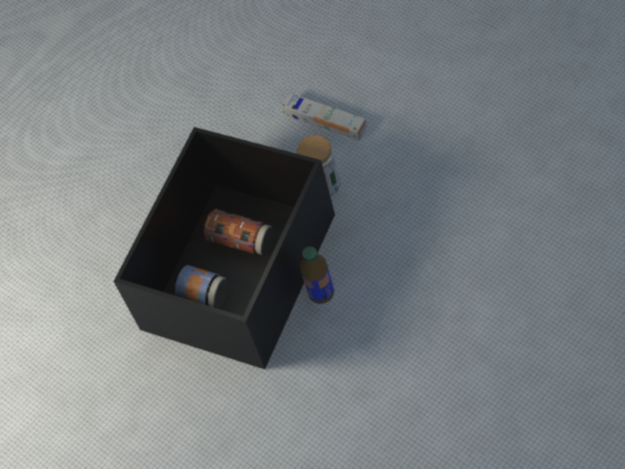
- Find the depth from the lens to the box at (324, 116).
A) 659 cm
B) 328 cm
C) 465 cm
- B)
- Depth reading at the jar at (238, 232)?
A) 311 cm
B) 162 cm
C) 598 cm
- A)
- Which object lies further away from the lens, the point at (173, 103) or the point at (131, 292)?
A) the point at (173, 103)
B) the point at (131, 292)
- A)
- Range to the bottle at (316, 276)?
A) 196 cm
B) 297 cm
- B)
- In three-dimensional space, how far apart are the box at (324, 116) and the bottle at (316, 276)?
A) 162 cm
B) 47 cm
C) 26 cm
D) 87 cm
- B)
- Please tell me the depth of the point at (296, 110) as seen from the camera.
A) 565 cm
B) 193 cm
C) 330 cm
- C)
